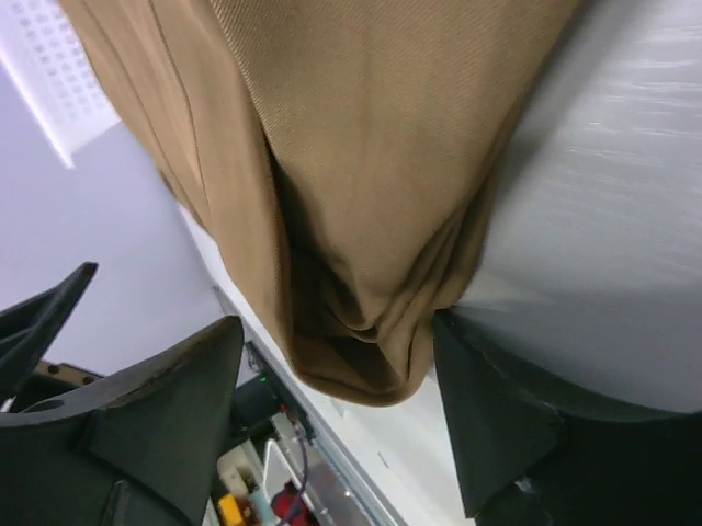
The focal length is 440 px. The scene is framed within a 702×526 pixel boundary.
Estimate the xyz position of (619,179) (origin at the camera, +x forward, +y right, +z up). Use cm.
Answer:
(7.1, 4.4, 1.4)

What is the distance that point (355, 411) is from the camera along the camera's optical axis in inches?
11.10

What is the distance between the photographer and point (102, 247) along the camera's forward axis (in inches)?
28.29

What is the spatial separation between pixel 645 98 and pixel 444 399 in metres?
0.093

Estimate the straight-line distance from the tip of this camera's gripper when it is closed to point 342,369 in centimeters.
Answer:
2.9

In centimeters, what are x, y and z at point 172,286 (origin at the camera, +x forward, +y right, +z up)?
(80.5, -33.6, -3.8)

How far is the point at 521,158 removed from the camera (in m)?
0.086

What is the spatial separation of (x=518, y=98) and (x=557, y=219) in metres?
0.025

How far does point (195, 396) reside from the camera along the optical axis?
10.2 cm

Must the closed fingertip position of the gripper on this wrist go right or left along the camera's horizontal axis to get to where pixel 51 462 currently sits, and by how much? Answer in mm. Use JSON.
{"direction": "left", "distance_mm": 33}

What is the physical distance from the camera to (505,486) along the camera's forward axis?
0.079 metres

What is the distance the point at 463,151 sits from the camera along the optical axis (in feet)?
0.284

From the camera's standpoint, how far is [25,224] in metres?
0.652

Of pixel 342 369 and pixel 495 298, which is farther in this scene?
pixel 342 369

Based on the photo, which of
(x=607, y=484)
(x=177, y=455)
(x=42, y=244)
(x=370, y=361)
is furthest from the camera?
(x=42, y=244)

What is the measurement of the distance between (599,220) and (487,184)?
0.024 m

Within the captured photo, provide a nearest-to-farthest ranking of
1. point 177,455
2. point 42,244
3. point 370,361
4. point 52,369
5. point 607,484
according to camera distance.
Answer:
point 607,484 → point 177,455 → point 370,361 → point 52,369 → point 42,244

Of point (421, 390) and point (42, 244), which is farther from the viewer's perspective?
point (42, 244)

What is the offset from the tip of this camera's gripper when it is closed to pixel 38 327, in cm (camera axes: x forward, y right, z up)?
(5.8, -14.7, -1.0)

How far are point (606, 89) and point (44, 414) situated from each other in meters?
0.100

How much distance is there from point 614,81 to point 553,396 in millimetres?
53

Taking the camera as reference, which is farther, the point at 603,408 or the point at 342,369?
the point at 342,369

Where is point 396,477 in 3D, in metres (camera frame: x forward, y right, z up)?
(0.269, 0.027, -0.132)

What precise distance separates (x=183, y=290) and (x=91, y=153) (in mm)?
281

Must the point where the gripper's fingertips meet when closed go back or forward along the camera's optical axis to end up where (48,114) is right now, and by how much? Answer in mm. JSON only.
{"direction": "forward", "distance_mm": 265}

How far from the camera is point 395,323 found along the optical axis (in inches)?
5.48

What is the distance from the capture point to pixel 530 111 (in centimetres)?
7.9
